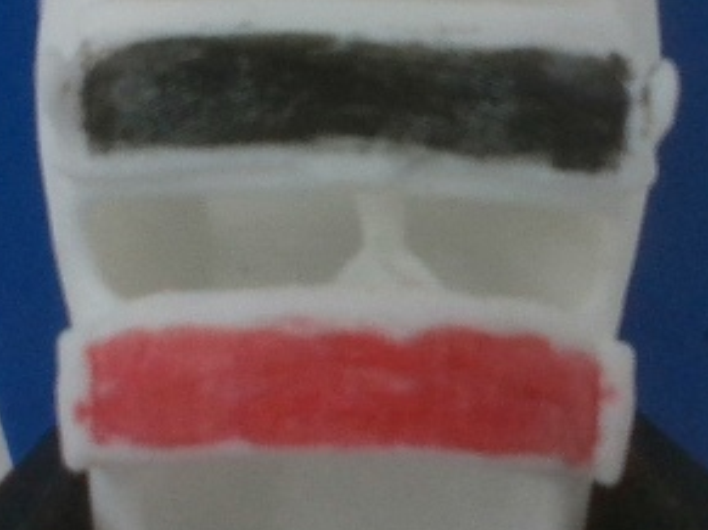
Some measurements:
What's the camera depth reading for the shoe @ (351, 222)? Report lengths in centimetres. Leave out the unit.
8.5
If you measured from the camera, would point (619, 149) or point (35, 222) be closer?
point (619, 149)
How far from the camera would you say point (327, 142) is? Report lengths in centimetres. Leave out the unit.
8.3
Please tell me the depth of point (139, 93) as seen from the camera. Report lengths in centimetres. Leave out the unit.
8.3
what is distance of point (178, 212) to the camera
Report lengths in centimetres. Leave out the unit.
8.7
